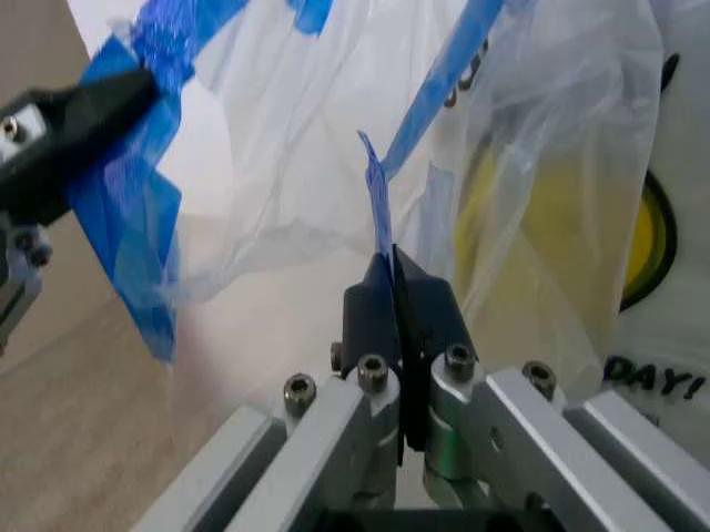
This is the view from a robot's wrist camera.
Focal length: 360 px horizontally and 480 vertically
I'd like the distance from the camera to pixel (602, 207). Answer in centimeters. 22.8 cm
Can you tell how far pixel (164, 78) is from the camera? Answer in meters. 0.136 m
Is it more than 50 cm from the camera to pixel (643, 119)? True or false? False
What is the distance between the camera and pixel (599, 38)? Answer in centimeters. 20.7 cm
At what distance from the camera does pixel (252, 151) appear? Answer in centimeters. 47.9 cm
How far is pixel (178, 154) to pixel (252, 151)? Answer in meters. 0.203 m
